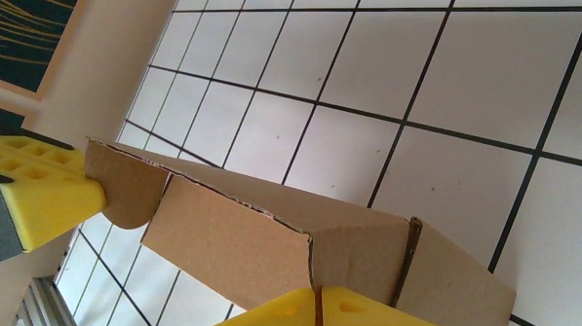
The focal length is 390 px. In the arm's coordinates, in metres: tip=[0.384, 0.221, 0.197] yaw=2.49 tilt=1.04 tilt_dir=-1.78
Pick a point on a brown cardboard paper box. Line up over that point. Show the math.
Brown cardboard paper box: at (419, 277)
Going straight down, the gripper lands at: (464, 322)
Offset right in the picture ≈ 0.009 m, after correcting for the viewing angle (in raw pixels, the point is left of the landing spot)
Offset up in the picture ≈ 0.012 m
Picture right, in the arm's axes = (cos(yaw), sin(yaw)) = (cos(2.49), sin(2.49)) = (-0.795, 0.606)
Picture up, in the arm's axes = (-sin(yaw), cos(yaw)) = (-0.606, -0.795)
Move = offset right × picture right + offset up × picture up = 0.009 × (-0.795, 0.606) + 0.012 × (-0.606, -0.795) = (-0.014, -0.004) m
Goal = tip + move = (0.384, 0.221) + (-0.014, -0.004) = (0.370, 0.217) m
Distance to move = √((-0.014)² + (-0.004)²) = 0.015 m
Already lined up (within 0.02 m)? 0.015 < 0.02, so yes
